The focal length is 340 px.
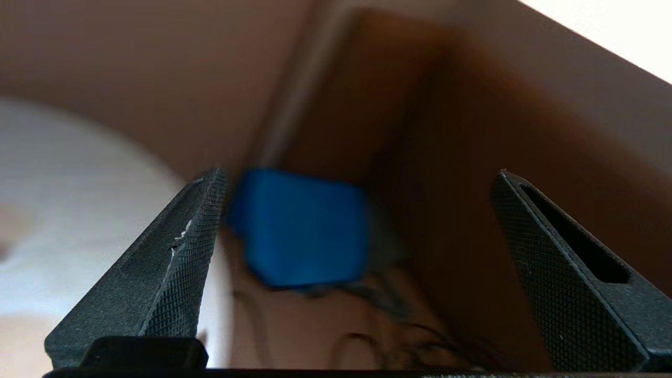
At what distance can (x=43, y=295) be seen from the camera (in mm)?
294

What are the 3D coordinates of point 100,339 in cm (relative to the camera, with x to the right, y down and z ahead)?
(-4.1, 2.6, 5.8)

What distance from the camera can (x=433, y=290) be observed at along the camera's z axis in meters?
0.804

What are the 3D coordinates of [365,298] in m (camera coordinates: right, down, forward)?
(0.063, 0.240, 0.752)

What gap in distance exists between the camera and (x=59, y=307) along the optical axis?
0.292 m

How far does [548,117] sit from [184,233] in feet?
2.281

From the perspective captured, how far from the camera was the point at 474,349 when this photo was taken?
74.0cm

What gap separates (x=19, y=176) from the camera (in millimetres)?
363

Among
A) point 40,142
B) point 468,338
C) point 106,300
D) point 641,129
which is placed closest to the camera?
point 106,300

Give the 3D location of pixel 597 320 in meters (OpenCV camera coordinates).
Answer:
(0.054, 0.027, 0.070)

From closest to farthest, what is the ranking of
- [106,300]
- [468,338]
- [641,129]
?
[106,300] → [641,129] → [468,338]

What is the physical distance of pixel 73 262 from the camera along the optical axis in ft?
1.051

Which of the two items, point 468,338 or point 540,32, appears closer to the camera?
point 540,32

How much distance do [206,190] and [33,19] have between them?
1.650 ft

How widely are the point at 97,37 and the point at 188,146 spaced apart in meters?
0.243

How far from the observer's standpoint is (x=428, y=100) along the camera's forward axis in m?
0.757

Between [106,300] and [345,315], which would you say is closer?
[106,300]

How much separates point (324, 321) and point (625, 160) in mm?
595

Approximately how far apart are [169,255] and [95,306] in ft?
0.054

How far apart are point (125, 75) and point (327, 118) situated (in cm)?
35.7

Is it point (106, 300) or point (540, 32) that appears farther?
point (540, 32)

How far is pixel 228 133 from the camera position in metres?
0.674

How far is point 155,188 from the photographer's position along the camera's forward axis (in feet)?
1.353
